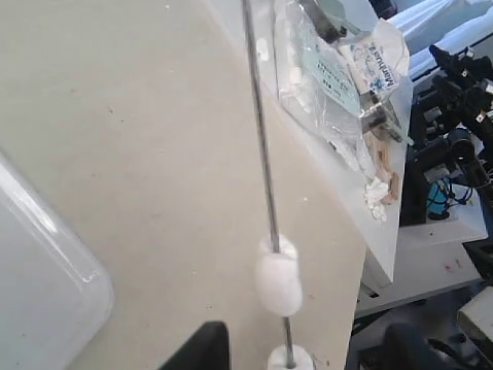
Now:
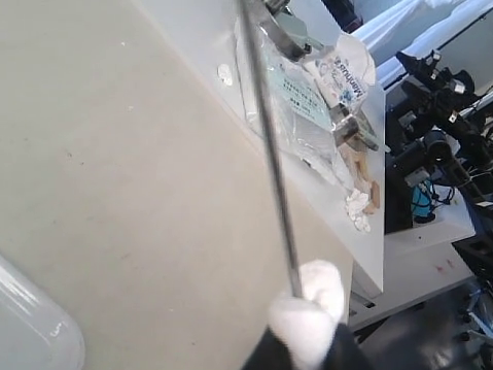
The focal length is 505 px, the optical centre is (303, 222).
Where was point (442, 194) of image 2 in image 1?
[458, 193]
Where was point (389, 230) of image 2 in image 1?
[403, 223]
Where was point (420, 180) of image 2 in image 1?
[439, 177]
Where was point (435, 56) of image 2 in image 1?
[469, 53]
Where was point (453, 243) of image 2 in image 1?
[464, 244]
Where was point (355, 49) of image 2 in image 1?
[391, 38]
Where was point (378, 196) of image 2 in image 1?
[396, 187]
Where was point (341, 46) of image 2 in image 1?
[377, 33]
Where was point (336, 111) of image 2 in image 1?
[365, 98]
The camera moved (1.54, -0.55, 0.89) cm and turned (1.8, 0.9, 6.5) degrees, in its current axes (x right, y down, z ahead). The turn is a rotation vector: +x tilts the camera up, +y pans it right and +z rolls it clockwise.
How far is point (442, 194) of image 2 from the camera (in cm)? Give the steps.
Match in image 1: (458, 193)
Lens distortion: small
Corrected for the turn = (458, 193) rotated by (-1.8, -0.9, -6.5) degrees = (446, 192)
Shift in x = 446 - 442 = 4 px, too small to triangulate
Depth by eye ≈ 165.1 cm
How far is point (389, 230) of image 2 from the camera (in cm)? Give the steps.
Match in image 1: (403, 223)
Lens distortion: small
Corrected for the turn = (403, 223) rotated by (-1.8, -0.9, -6.5) degrees = (395, 228)
Shift in x = 395 - 389 = 6 px, too small to triangulate
Depth by eye ≈ 165.4 cm
